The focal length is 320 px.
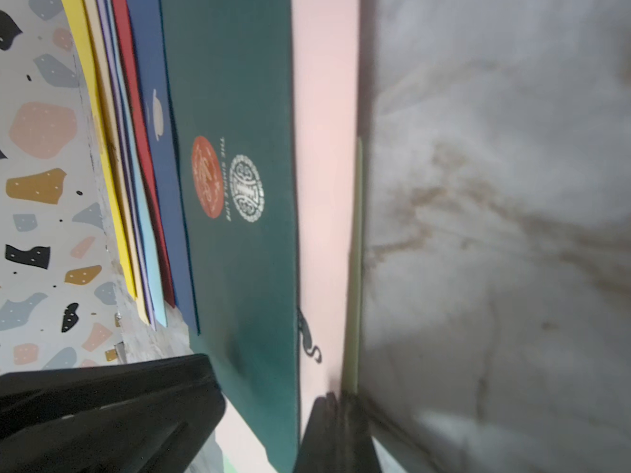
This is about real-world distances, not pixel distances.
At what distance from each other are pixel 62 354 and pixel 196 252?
474mm

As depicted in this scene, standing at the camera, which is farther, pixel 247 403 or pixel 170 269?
pixel 170 269

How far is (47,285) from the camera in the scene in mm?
441

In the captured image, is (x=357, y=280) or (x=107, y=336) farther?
(x=107, y=336)

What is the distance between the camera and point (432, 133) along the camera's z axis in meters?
0.059

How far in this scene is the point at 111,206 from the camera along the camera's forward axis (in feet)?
0.777

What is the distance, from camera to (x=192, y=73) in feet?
0.388

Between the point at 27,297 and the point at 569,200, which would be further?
the point at 27,297

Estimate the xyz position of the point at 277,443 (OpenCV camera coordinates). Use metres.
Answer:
(-0.015, 0.077, 0.131)

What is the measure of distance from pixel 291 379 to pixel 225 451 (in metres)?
0.127

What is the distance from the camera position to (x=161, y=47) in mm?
134

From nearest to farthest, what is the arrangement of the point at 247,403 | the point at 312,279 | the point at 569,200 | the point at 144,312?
the point at 569,200 → the point at 312,279 → the point at 247,403 → the point at 144,312

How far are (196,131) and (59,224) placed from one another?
0.403 meters

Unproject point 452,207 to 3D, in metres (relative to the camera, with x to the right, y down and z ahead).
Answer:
(0.026, -0.005, 0.059)

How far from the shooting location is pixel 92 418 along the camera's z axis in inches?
3.96

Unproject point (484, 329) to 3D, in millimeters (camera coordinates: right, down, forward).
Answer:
(33, 17, 60)

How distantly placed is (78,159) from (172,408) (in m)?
0.403

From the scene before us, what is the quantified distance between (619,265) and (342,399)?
7.2 cm

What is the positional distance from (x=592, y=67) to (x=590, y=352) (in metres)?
0.039

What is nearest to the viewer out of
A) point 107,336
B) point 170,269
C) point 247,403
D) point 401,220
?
point 401,220

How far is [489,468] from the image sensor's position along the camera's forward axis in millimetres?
65

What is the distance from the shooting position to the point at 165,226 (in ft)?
0.607

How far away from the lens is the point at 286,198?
3.54 inches
